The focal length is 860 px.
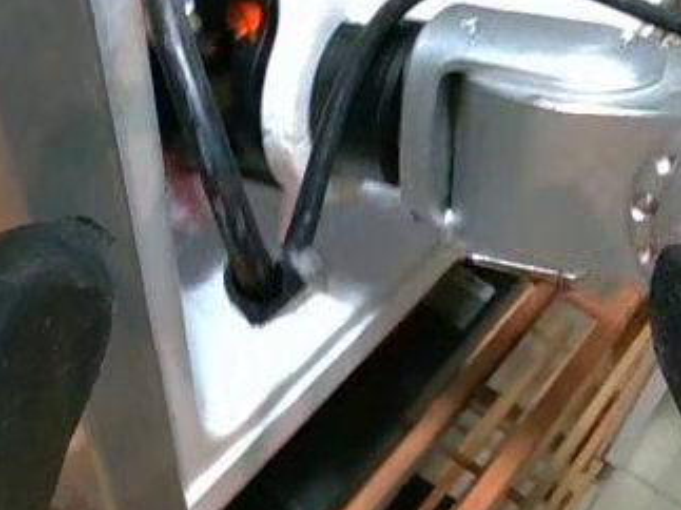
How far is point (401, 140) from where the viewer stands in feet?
0.66

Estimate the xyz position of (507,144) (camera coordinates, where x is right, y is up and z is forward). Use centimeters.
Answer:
(3.7, 2.5, 19.1)

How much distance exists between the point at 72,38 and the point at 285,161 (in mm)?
84

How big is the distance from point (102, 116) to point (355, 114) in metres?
0.08

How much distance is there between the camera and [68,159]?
13.9 centimetres

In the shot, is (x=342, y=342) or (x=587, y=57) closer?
(x=587, y=57)

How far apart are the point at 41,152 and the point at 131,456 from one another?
98 mm

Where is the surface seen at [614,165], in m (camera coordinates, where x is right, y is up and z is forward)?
(0.057, 0.019, 0.179)

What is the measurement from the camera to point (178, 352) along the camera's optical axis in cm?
19.2

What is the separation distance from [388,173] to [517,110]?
0.04m

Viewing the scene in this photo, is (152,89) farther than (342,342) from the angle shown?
No

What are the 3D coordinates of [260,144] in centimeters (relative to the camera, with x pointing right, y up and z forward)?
(-2.0, 2.7, 21.0)

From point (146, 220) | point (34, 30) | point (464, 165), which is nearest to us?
point (34, 30)

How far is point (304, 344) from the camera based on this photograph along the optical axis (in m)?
0.28

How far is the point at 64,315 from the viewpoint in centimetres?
8.3

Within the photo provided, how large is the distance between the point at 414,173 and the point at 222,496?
119 millimetres

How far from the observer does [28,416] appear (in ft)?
0.25

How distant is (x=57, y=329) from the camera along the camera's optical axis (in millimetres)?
81

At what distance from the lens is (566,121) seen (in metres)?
0.18

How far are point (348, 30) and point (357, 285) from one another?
4.34 inches

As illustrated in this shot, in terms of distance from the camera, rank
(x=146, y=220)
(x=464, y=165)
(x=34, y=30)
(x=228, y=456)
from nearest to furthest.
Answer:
(x=34, y=30) → (x=146, y=220) → (x=464, y=165) → (x=228, y=456)

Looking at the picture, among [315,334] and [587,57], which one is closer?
[587,57]

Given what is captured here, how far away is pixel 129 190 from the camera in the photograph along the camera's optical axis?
0.490 feet
